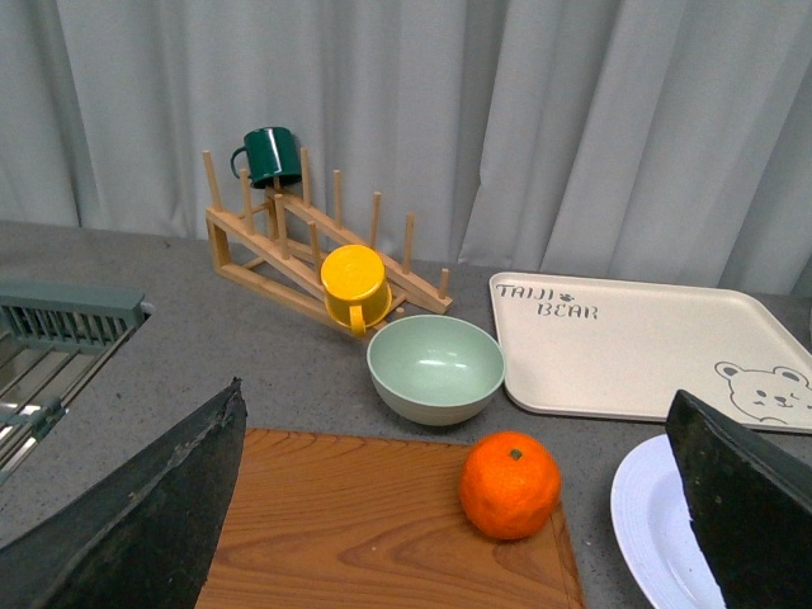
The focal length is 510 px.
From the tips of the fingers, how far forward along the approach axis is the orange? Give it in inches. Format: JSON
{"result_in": 6.8}
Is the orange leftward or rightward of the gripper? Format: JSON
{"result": "right"}
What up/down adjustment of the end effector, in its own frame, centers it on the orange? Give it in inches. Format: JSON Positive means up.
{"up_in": -8.5}
